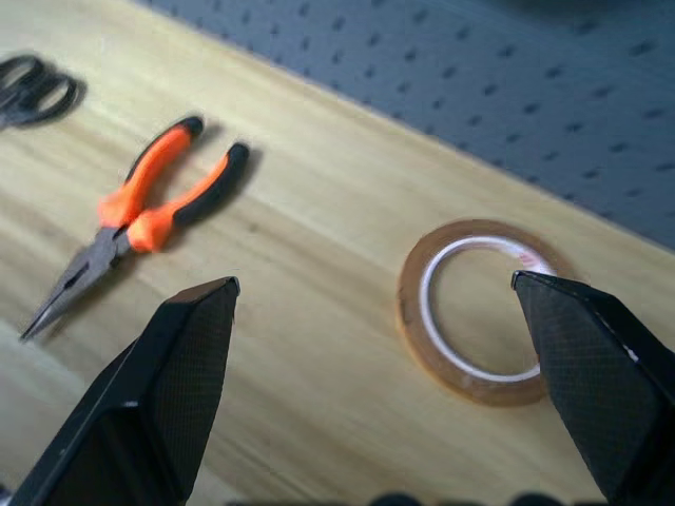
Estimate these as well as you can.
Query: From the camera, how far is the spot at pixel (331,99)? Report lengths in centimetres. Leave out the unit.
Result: 28.9
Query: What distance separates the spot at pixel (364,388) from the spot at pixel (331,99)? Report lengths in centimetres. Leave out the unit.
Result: 19.3
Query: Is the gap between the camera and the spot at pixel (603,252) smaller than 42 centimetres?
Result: Yes
